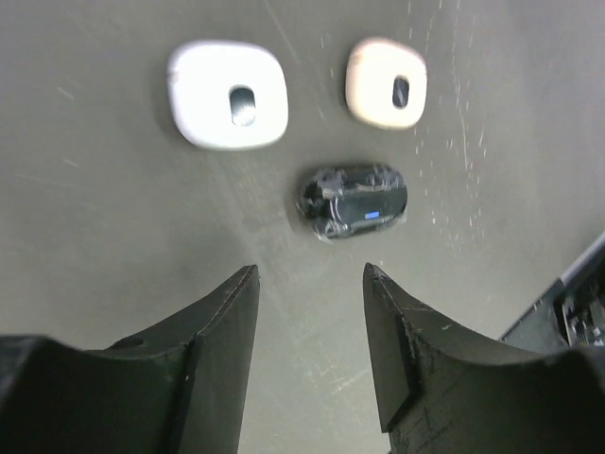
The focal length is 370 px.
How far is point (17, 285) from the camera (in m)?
0.146
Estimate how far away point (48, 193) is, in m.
0.148
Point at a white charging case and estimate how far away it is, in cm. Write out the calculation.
Pixel: (206, 70)
Edge pixels: (169, 95), (286, 95)
Apparent span = 286 - 169 = 117 px
Actual span ≈ 5.3 cm
Distance from the camera = focal length × actual span / apparent span = 370 × 5.3 / 117 = 16.8 cm
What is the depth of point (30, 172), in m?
0.145
